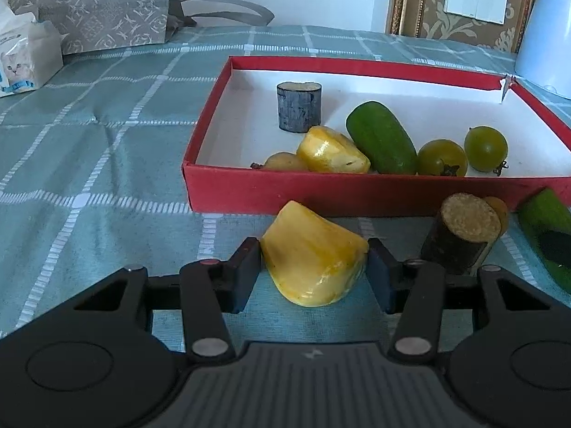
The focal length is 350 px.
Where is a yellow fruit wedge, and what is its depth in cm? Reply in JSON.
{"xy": [314, 260], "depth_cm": 13.1}
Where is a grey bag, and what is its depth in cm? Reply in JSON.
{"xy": [108, 8], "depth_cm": 40.3}
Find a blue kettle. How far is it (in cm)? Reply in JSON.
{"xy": [561, 43], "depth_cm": 44.5}
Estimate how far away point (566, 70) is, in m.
0.45
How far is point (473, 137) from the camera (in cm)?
24.3
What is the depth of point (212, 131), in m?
0.24
